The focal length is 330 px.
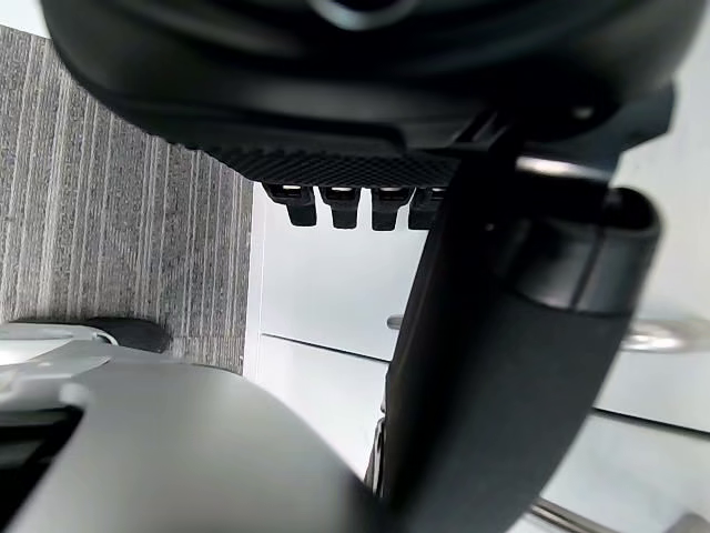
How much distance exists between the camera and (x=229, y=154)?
0.236ft

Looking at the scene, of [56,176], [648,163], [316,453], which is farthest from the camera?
[56,176]

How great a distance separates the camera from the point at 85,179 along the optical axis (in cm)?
49.9

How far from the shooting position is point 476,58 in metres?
0.04

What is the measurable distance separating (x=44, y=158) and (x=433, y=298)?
675 mm

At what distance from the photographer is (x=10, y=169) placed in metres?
0.45

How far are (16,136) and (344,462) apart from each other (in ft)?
2.24

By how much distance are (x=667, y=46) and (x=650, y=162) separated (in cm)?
24.4

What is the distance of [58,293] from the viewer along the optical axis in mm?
478

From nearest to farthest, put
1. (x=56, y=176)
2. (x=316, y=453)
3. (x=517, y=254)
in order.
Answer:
(x=517, y=254) → (x=316, y=453) → (x=56, y=176)

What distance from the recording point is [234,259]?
0.61 m

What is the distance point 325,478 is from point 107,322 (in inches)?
23.27

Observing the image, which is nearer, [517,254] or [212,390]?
[517,254]

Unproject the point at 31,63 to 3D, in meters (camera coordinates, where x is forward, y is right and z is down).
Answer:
(0.467, -0.503, -0.323)

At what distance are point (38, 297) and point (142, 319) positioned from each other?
0.434ft

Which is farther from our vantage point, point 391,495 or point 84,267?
point 84,267

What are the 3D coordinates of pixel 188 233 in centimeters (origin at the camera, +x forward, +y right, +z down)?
(56.9, -31.6, -8.5)

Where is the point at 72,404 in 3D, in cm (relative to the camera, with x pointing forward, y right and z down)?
(7.4, -6.8, 2.7)

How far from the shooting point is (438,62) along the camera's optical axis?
0.04m

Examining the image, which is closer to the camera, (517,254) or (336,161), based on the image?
(517,254)

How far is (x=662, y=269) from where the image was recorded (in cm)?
22.2

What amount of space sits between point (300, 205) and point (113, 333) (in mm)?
518

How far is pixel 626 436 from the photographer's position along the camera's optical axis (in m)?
0.21
